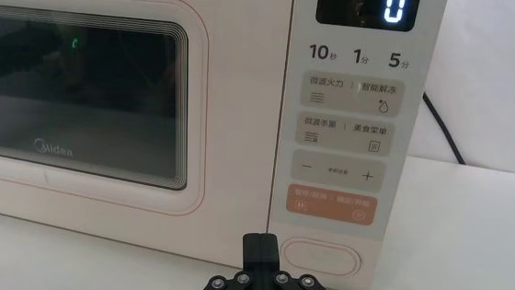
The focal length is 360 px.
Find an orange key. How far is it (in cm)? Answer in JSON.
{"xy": [334, 203], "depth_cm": 23.9}
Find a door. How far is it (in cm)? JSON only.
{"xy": [86, 79], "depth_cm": 25.3}
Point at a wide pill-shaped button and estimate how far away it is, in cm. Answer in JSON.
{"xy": [320, 257], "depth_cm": 25.7}
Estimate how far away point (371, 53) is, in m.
0.200
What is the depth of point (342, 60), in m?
0.204
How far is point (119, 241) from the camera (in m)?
0.318
